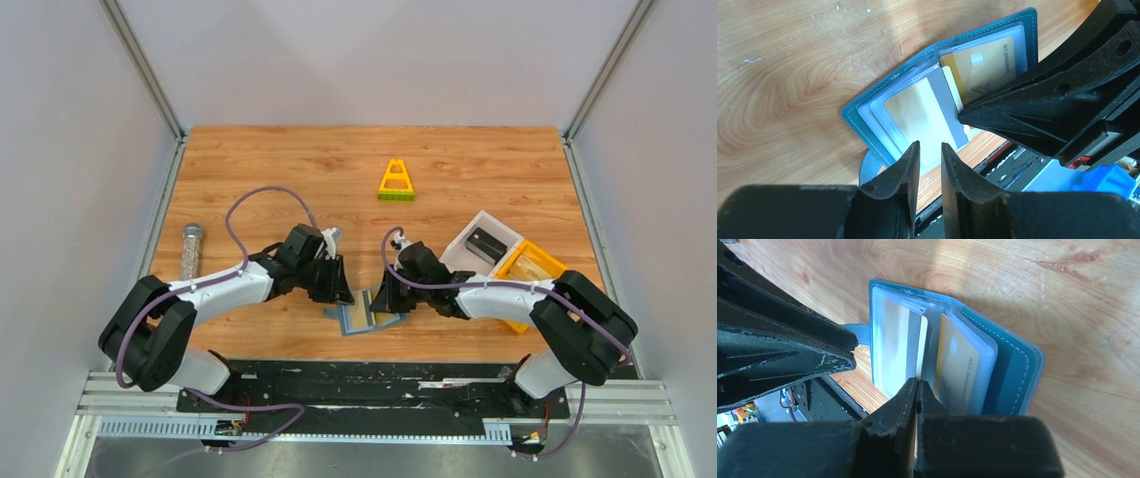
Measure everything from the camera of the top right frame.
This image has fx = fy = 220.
sideways alignment to the silver-grey credit card at x=916, y=114	Left 1.1 cm
the pale credit card at x=950, y=87 distance (gripper tips)	4.9 cm
the silver-grey credit card at x=916, y=114 offset from the jaw tips along pointing direction	2.7 cm
